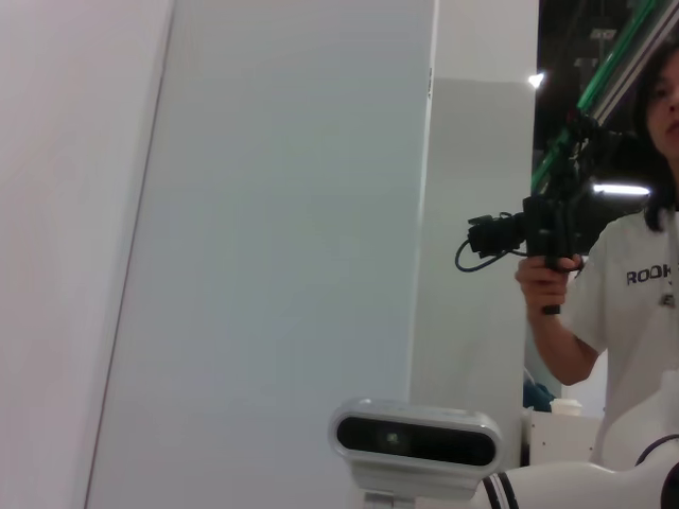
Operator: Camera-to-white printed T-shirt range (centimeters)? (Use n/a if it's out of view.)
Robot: 109.7 centimetres
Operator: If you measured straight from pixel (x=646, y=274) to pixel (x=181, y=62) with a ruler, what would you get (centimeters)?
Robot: 82.3 centimetres
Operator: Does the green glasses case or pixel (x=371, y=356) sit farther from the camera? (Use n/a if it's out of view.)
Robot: n/a
